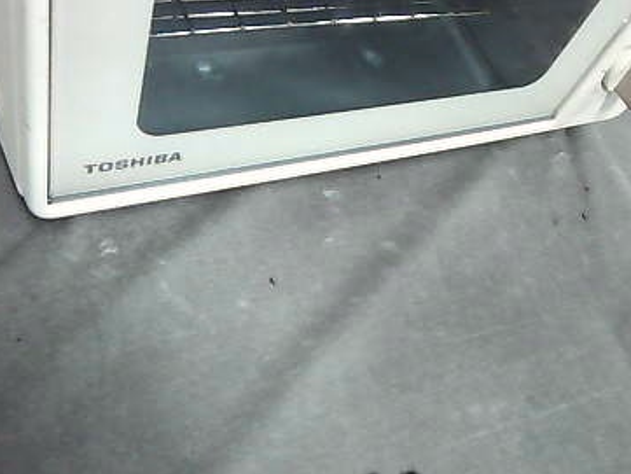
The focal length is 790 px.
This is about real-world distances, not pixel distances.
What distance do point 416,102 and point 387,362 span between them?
133 millimetres

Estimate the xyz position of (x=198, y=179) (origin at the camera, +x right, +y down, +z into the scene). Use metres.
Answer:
(-0.054, -0.026, 0.381)

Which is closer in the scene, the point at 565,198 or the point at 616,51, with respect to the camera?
the point at 616,51

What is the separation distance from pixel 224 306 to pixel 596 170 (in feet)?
0.92

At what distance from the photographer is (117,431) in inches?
13.42

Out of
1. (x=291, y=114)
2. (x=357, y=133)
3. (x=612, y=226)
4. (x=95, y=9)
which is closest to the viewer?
(x=95, y=9)

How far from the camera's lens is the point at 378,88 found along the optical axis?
468 millimetres

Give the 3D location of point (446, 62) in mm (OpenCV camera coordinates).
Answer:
(81, -108, 498)

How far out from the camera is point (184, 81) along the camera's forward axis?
1.398 ft

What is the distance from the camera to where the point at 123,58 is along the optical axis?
29.5cm

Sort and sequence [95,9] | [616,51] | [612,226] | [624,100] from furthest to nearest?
[612,226] → [624,100] → [616,51] → [95,9]

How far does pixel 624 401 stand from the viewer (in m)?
0.43

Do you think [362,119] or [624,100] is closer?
[362,119]

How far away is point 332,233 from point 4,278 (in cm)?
16.1

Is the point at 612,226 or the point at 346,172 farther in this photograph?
the point at 612,226

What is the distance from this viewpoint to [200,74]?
1.416 ft

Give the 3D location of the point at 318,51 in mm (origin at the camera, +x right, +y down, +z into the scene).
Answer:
(3, -105, 467)

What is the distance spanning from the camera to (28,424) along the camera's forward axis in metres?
0.33

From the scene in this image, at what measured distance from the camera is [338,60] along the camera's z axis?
1.539ft

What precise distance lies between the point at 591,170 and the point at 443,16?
140mm

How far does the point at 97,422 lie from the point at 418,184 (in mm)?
227

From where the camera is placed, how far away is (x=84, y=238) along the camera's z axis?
0.39m

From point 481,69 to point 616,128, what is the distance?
0.12 meters
